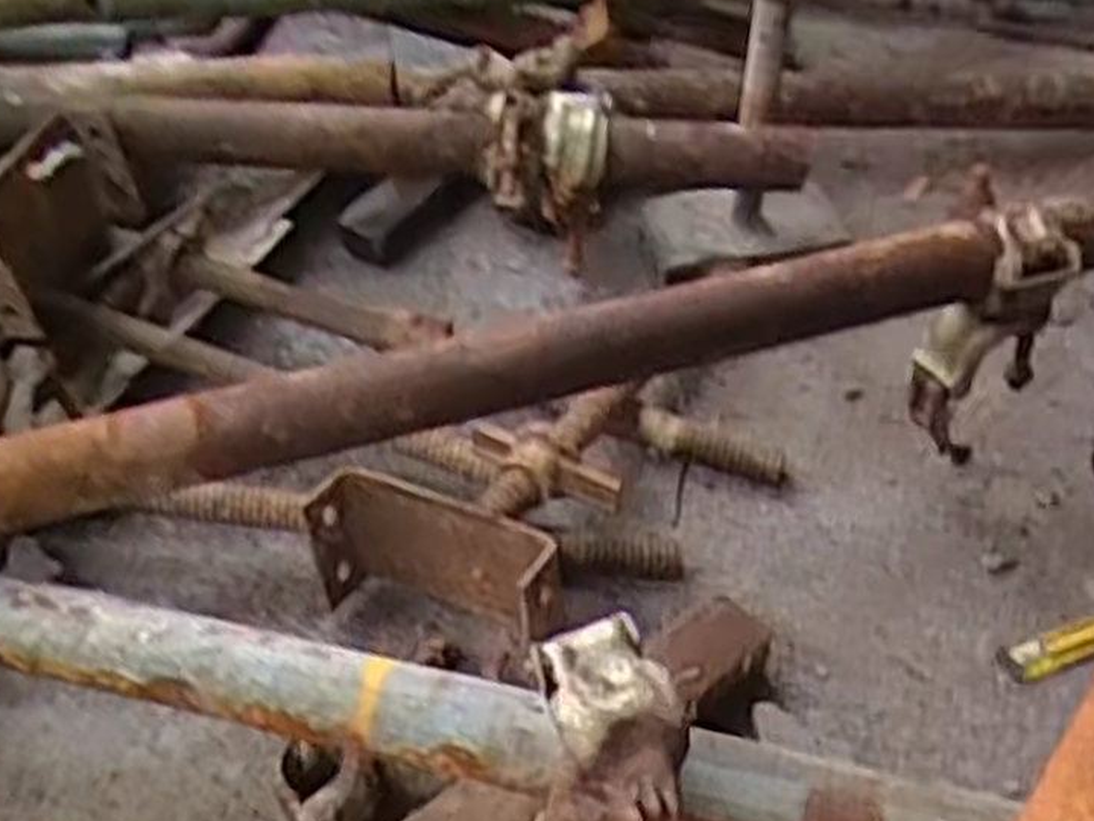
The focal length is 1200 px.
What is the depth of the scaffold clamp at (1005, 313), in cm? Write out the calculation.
Endpoints: (1039, 213), (933, 444)
Actual span ≈ 16.5 cm
Span in the image = √((1039 - 933)² + (444 - 213)²) = 254 px
Depth = focal length × actual span / span in the image = 1200 × 16.5 / 254 = 78.0 cm
